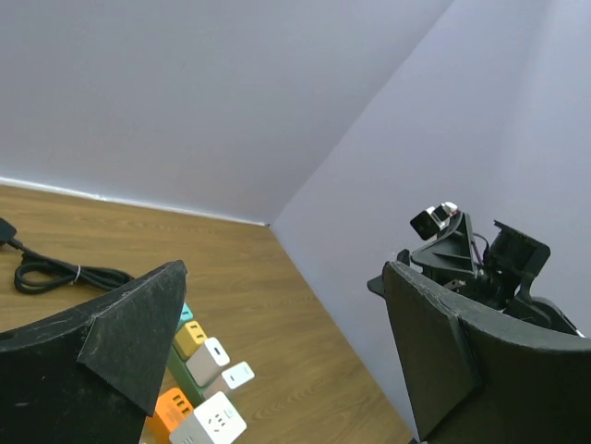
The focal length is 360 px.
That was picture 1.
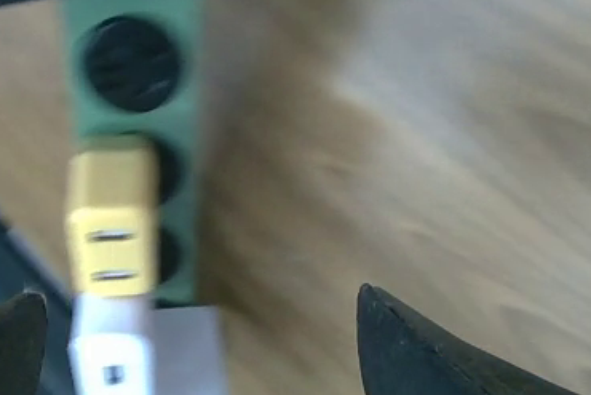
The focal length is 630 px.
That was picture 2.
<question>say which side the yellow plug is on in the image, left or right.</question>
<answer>left</answer>
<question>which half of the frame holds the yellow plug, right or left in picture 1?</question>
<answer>left</answer>
